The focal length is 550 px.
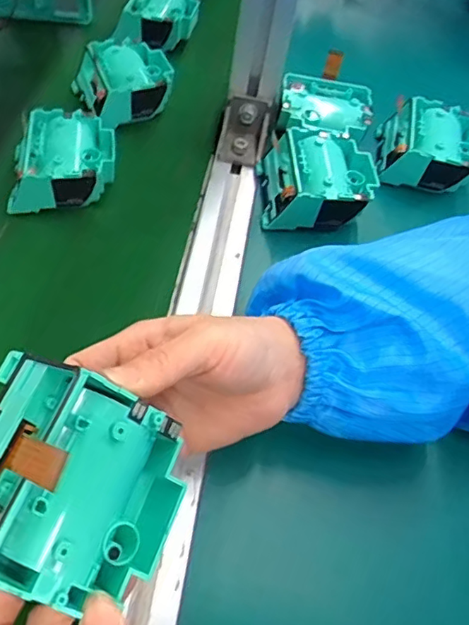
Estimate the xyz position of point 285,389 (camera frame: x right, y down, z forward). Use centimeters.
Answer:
(2.4, 3.7, 27.5)

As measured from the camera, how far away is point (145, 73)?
45.4 cm

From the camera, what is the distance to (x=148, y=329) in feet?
0.853

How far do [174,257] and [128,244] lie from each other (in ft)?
0.138

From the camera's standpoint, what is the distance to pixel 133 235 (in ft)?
1.429

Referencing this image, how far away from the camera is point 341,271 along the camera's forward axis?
0.985 ft

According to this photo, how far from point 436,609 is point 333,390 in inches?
13.41

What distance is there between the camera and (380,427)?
0.298 metres

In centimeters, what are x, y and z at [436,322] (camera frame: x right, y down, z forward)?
(10.4, 0.4, 29.6)

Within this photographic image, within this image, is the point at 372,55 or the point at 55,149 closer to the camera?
the point at 55,149

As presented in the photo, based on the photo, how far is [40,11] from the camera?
0.540 m

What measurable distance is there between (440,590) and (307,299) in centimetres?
36.2

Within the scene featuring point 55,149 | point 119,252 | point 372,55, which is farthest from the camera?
point 372,55

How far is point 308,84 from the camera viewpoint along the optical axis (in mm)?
456

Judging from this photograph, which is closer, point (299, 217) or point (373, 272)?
point (373, 272)

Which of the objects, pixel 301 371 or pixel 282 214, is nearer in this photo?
pixel 301 371

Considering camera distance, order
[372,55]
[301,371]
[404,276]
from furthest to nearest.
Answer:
[372,55]
[404,276]
[301,371]

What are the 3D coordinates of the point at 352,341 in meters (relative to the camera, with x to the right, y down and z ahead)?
(0.059, 0.014, 0.285)

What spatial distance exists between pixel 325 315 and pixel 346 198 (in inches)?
5.21

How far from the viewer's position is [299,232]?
1.361 ft

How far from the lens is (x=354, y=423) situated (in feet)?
0.973

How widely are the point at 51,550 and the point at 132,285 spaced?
0.832 ft

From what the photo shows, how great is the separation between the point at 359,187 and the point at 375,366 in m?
0.170
